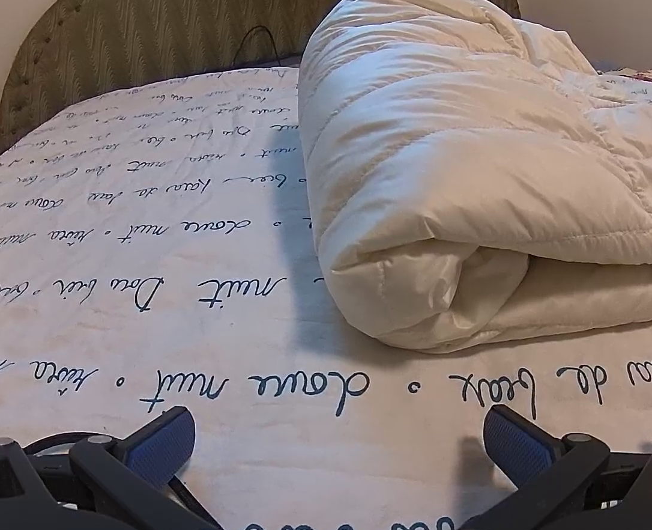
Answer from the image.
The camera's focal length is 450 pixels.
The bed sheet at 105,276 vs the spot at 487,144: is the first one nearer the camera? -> No.
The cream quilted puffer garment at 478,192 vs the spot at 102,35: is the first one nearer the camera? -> Yes.
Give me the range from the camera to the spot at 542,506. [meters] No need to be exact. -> About 0.06 meters.
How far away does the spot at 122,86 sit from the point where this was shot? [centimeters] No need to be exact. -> About 87 centimeters.
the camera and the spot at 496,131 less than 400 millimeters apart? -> Yes.
